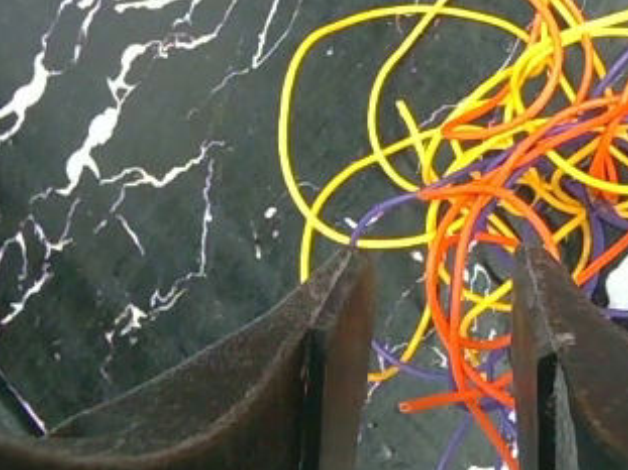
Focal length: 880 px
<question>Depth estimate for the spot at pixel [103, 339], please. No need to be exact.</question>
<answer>~0.31 m</answer>
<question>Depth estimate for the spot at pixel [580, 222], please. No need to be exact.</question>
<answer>~0.23 m</answer>
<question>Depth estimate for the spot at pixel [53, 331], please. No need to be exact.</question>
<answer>~0.32 m</answer>
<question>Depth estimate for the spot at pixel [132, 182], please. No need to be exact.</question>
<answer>~0.30 m</answer>
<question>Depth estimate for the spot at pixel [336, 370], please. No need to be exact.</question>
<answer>~0.12 m</answer>
